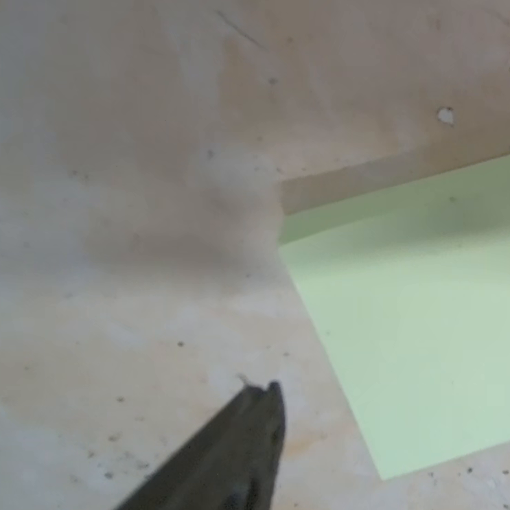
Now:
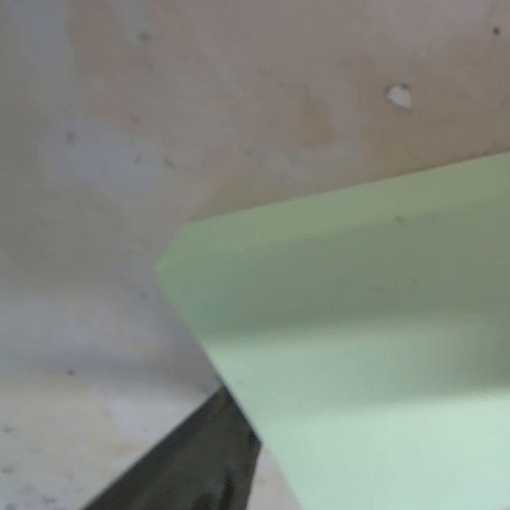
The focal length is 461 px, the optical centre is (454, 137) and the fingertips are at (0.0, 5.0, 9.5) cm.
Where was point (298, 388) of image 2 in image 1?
[372, 337]
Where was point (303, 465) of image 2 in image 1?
[370, 406]
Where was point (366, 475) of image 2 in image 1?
[419, 406]
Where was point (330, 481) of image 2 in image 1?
[391, 413]
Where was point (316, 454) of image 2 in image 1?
[381, 395]
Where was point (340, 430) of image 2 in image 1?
[402, 366]
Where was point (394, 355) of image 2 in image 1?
[445, 301]
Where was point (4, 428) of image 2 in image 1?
[117, 398]
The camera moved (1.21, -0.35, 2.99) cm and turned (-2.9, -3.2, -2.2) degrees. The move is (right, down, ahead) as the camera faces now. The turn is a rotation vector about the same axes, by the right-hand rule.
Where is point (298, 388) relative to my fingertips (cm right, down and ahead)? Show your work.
In image 1: (372, 337)
Lens distortion: small
Without the rotation = (372, 337) rotated by (2.9, 3.2, 2.2) degrees = (393, 306)
Disparity in x = 393 − 298 = 95 px
Pixels from centre = 393 − 454 = -61 px
Depth = (focal length × move right − pixels from centre × move ahead) / disparity = (461 × 1.21 − (-61) × 2.99) / 95 = (557.81 − (-182.39)) / 95 = 740.2 / 95 = 7.8 cm
Right of the camera ≈ -2.6 cm
Down from the camera ≈ 4.0 cm
Offset = (right, down, depth) − fingertips = (-2.6, 4.0, 7.8) − (0.0, 5.0, 9.5) = (-2.6, -1.0, -1.7) cm
Between the fingers? maybe
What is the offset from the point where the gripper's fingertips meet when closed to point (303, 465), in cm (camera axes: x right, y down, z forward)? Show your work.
In image 1: (370, 406)
Lens distortion: small
Without the rotation = (370, 406) rotated by (2.9, 3.2, 2.2) degrees = (389, 371)
Disparity in y = 371 − 465 = -94 px
Pixels from centre = 371 − 137 = 234 px
Depth = (focal length × move down − pixels from centre × move ahead) / disparity = (461 × (-0.35) − 234 × 2.99) / (-94) = (-161.35 − 699.66) / (-94) = -861.01 / (-94) = 9.2 cm
Right of the camera ≈ -3.0 cm
Down from the camera ≈ 6.1 cm
Offset = (right, down, depth) − fingertips = (-3.0, 6.1, 9.2) − (0.0, 5.0, 9.5) = (-3.0, 1.1, -0.3) cm
Between the fingers? maybe
